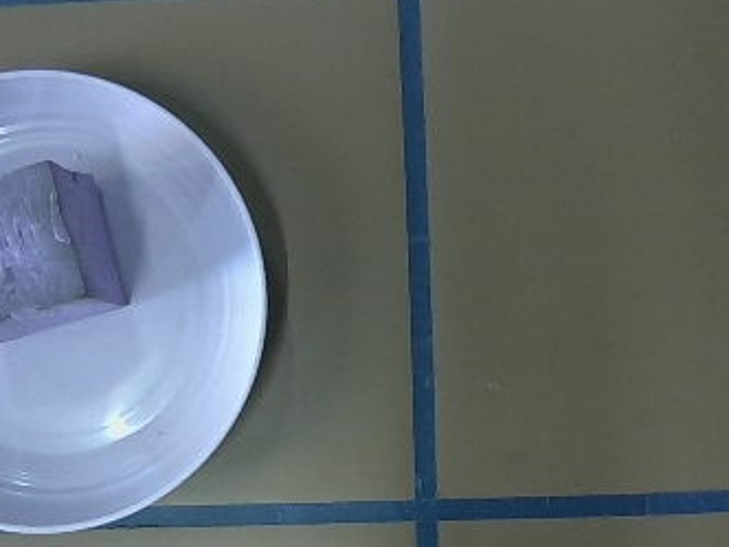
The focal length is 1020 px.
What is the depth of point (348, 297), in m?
0.454
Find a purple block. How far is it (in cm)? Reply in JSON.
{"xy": [16, 247], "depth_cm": 40.1}
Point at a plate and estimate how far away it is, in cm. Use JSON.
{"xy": [64, 427], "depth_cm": 45.8}
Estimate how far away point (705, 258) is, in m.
0.446
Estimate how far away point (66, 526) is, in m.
0.436
